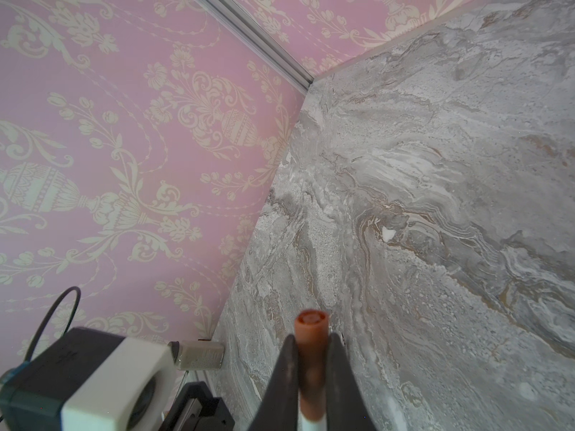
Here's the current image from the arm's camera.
How much is the distance from point (392, 370) to point (188, 53), in millimeters?
approximately 668mm
Point (247, 150) — depth, in millimeters?
approximately 658mm
depth of point (440, 228)
Give it in millimeters.
approximately 252mm
Tell me: point (127, 342) or point (133, 252), which is nearer the camera?
point (127, 342)
Give me the range from the camera to point (23, 342). Give it in millimeters.
approximately 514mm
